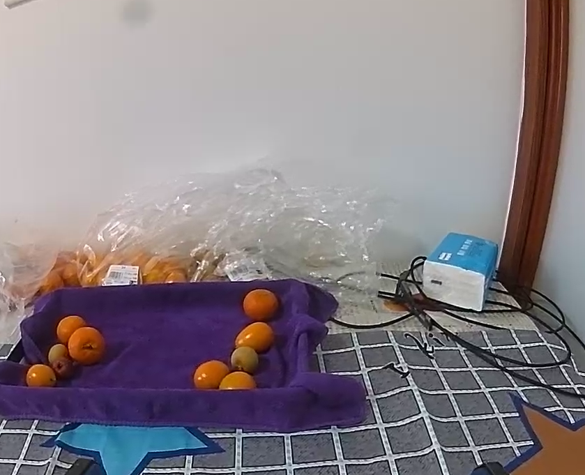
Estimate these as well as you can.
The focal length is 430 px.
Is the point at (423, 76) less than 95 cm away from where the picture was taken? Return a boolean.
true
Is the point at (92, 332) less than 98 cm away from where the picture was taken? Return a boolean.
true
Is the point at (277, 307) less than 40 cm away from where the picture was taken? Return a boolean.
false
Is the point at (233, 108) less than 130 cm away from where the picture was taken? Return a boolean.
true
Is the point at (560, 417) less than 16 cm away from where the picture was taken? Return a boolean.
false
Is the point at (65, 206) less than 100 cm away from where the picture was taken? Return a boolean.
true
